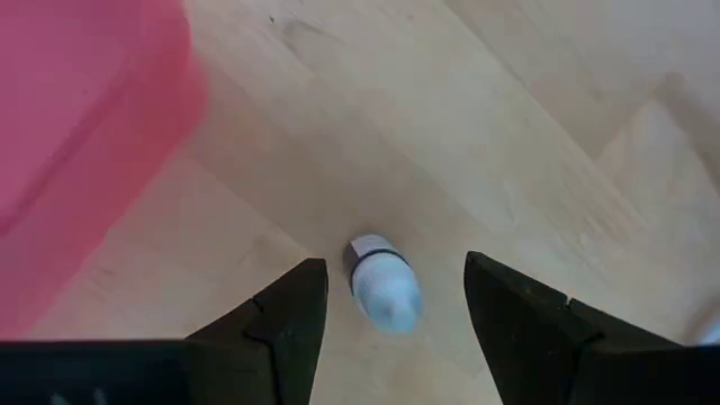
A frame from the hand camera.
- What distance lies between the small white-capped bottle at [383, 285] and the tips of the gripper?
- 0.7 centimeters
